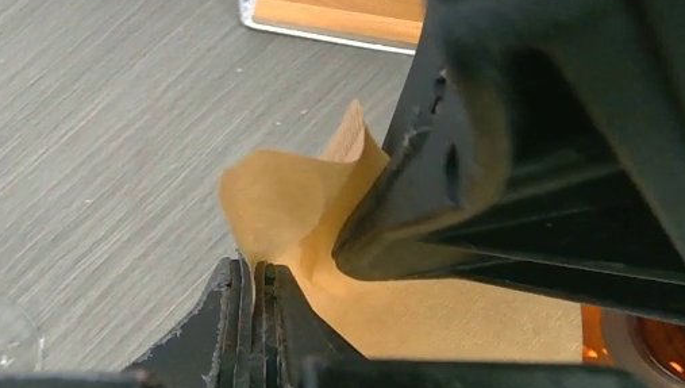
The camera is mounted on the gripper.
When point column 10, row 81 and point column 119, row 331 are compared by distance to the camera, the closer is point column 119, row 331.
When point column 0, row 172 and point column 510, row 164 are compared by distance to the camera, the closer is point column 510, row 164.
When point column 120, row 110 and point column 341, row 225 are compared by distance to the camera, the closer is point column 341, row 225.
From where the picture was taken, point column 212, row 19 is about 478 mm away.
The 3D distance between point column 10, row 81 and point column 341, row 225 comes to 424 mm.
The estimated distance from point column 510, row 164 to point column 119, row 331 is 370 mm.
